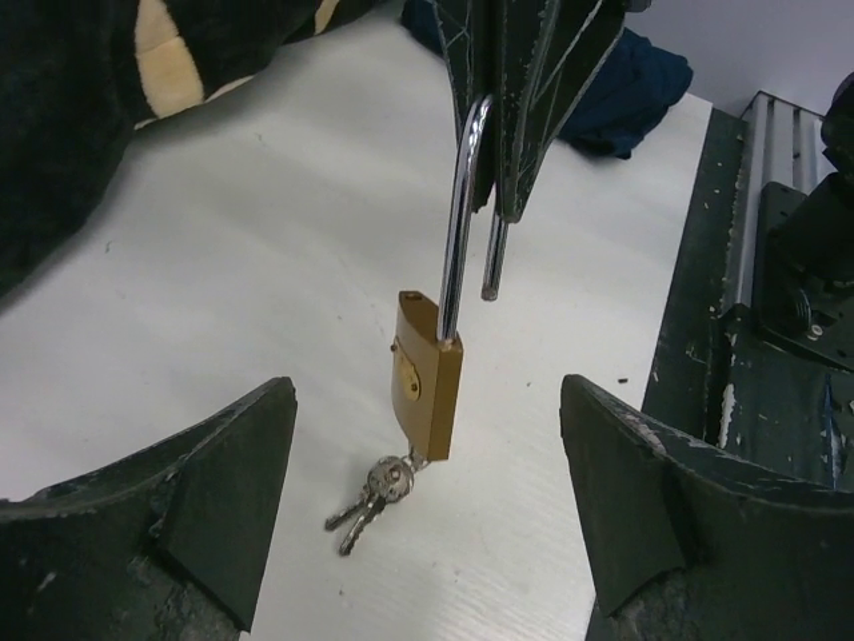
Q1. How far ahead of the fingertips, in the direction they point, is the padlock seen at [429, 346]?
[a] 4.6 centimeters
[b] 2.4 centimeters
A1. [b] 2.4 centimeters

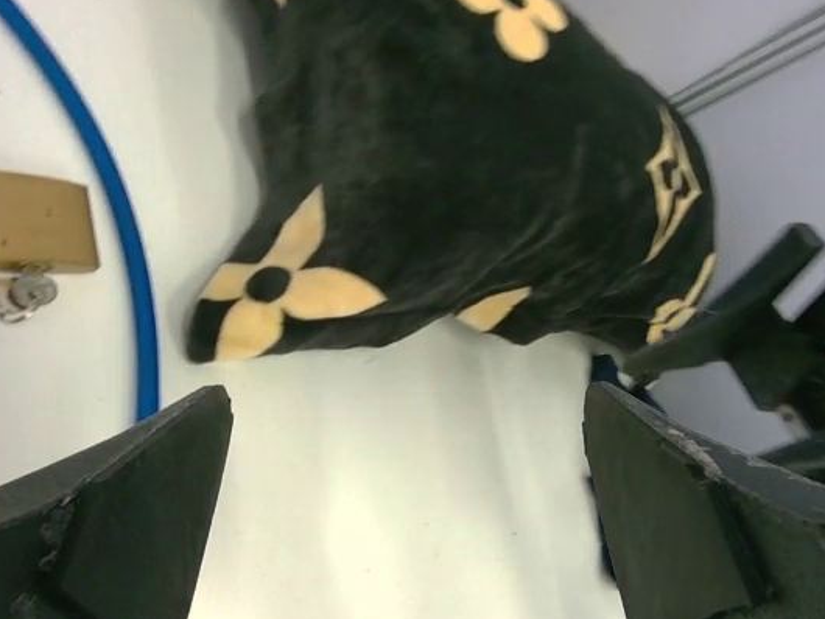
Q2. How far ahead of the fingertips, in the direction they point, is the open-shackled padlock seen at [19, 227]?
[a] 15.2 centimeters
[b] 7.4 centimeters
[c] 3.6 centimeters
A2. [a] 15.2 centimeters

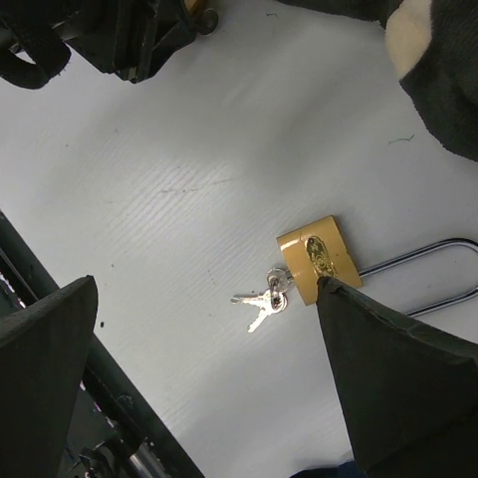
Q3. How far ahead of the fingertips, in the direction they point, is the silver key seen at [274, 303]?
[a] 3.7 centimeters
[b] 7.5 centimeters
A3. [b] 7.5 centimeters

